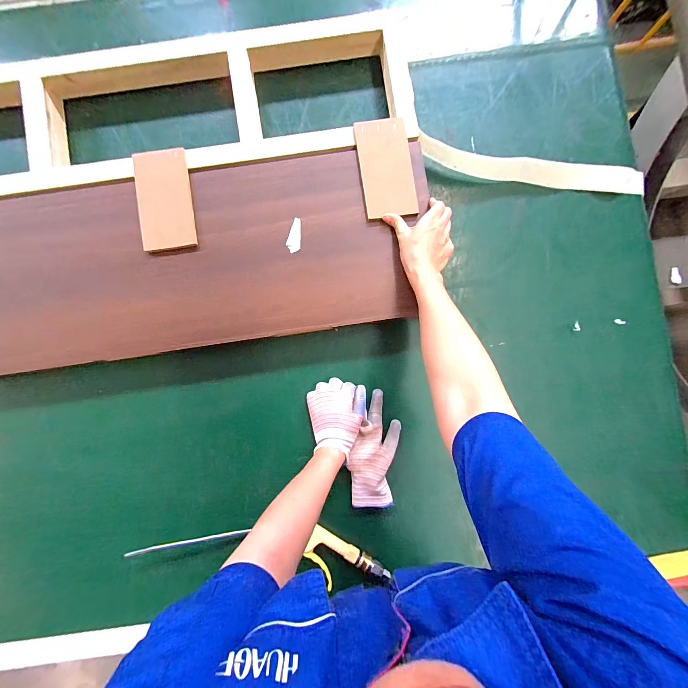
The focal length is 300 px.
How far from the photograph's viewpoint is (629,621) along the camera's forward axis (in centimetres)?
16.4

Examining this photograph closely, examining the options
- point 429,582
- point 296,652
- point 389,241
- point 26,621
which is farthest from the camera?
point 26,621

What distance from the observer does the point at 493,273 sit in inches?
22.08

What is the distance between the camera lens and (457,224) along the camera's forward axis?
0.561 metres

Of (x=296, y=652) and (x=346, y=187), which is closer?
(x=296, y=652)

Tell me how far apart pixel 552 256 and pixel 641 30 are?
6.313 ft

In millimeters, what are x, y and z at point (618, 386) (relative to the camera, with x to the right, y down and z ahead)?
(496, 77, 550)

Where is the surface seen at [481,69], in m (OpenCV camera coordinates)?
(0.262, -0.523, 0.581)

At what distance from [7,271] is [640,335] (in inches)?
44.17

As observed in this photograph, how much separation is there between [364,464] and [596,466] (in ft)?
1.428

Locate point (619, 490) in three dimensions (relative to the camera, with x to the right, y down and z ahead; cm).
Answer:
(49.8, 26.6, 55.2)

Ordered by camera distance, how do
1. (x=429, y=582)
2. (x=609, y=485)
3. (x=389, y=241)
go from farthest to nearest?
(x=609, y=485), (x=389, y=241), (x=429, y=582)

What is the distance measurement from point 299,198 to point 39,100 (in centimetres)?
47.8

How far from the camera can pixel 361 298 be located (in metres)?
0.512

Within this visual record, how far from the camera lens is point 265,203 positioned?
19.84 inches

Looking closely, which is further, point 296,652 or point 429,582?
point 429,582

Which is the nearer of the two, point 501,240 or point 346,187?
point 346,187

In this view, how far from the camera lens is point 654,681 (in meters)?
0.144

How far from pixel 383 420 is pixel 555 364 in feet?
1.124

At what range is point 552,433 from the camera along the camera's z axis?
0.581 meters

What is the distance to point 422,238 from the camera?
46.2cm

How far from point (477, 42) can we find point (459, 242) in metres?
0.394

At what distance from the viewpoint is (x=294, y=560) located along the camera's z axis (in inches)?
13.14
